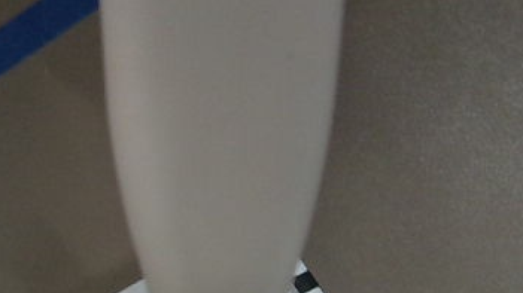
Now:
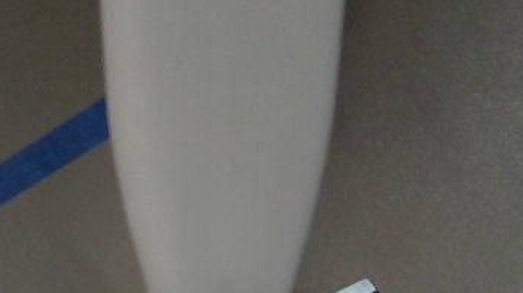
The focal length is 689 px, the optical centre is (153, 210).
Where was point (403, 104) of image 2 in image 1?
hidden
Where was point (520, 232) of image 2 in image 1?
[409, 162]
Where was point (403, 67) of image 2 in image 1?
out of view
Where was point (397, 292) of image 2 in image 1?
hidden
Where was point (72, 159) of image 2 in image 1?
out of view
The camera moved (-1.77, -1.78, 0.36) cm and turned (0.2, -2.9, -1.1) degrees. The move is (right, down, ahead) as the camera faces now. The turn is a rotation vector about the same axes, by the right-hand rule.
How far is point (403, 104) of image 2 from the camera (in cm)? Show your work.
Same point in image 1: hidden, so can't triangulate
Depth by eye ~ 17.7 cm
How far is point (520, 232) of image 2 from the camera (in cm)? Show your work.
Same point in image 1: (409, 162)
Lens distortion: small
With the camera's turn undone = (409, 162) rotated by (-0.2, 2.9, 1.1) degrees = (450, 169)
Shift in x = 450 - 520 = -70 px
Pixels from centre = 450 - 153 = 297 px
Depth = (focal length * move right - pixels from centre * move ahead) / shift = (689 * (-1.77) - 297 * 0.36) / (-70) = (-1219.53 - 106.92) / (-70) = -1326.45 / (-70) = 18.9 cm
